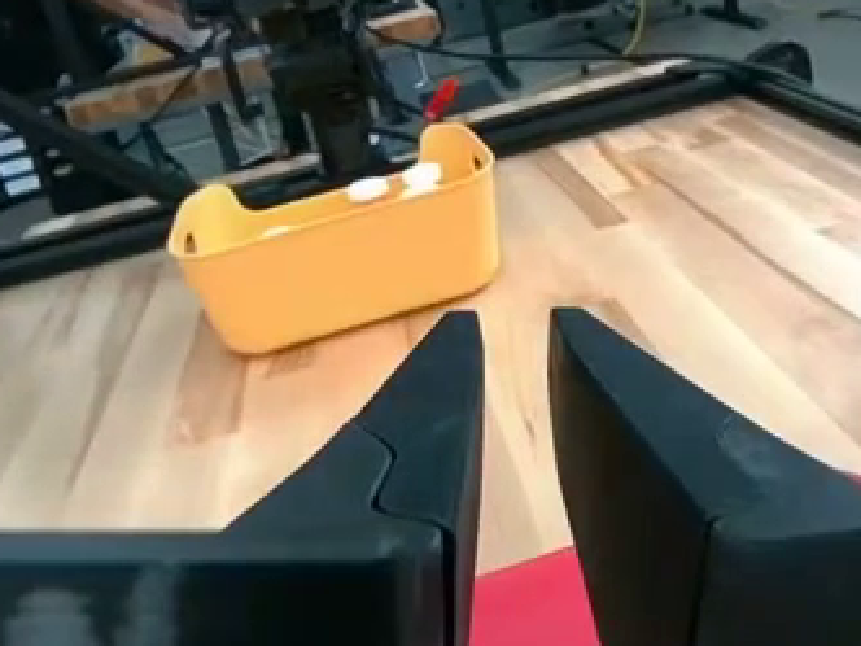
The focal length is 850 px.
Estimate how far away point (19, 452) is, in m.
0.47
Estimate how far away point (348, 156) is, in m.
0.74
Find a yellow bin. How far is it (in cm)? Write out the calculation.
Pixel: (317, 265)
Opposite edges: (191, 282), (494, 200)
Apparent size = √((494 − 191)² + (282 − 200)²) = 314 px
Real size ≈ 18.0 cm
Distance = focal length × real size / apparent size = 850 × 18.0 / 314 = 48.7 cm
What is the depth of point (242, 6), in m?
0.53
